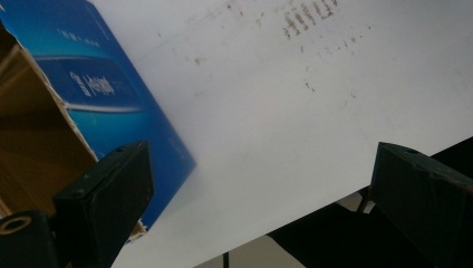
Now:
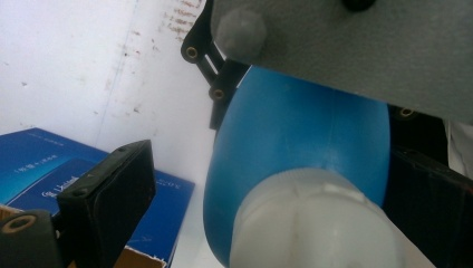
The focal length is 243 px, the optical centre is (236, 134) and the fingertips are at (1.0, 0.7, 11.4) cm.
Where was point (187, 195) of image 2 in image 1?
[187, 171]
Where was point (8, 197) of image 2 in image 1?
[40, 51]
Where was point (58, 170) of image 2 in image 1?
[94, 61]
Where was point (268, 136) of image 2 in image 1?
out of view
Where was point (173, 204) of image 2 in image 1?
[174, 170]
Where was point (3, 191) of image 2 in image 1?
[36, 41]
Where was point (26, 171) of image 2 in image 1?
[66, 38]
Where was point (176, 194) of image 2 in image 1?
[179, 164]
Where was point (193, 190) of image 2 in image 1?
[193, 170]
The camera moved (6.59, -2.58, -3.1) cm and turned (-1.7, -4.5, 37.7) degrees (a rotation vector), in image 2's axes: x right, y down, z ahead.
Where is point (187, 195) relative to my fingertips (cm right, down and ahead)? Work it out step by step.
Match in image 1: (187, 171)
Lens distortion: small
Corrected for the turn = (187, 171) rotated by (1.7, 4.5, -37.7) degrees = (235, 180)
Disparity in x = 235 - 187 = 48 px
Pixels from centre = 235 - 236 = -1 px
Depth = (focal length * move right - pixels from centre * move ahead) / disparity = (243 * 6.59 - (-1) * (-3.1)) / 48 = (1601.37 - 3.1) / 48 = 1598.27 / 48 = 33.3 cm
Right of the camera = (x - centre x) * depth / focal length = (187 - 236) * 33.3 / 243 = -6.7 cm
Down from the camera = (y - centre y) * depth / focal length = (195 - 134) * 33.3 / 243 = 8.4 cm
From the fingertips = (right, down, depth) - fingertips = (-6.7, 8.4, 33.3) - (1.0, 0.7, 11.4) = (-7.7, 7.7, 21.9) cm
Between the fingers? no
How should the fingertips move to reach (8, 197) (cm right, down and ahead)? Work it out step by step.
Match in image 1: (40, 51)
Lens distortion: small
Corrected for the turn = (40, 51) rotated by (1.7, 4.5, -37.7) degrees = (57, 173)
Disparity in x = 57 - 8 = 49 px
Pixels from centre = 57 - 236 = -179 px
Depth = (focal length * move right - pixels from centre * move ahead) / disparity = (243 * 6.59 - (-179) * (-3.1)) / 49 = (1601.37 - 554.9) / 49 = 1046.47 / 49 = 21.4 cm
Right of the camera ~ -20.3 cm
Down from the camera ~ 5.6 cm
From the fingertips = (right, down, depth) - fingertips = (-20.3, 5.6, 21.4) - (1.0, 0.7, 11.4) = (-21.3, 4.9, 10.0) cm
Between the fingers? no
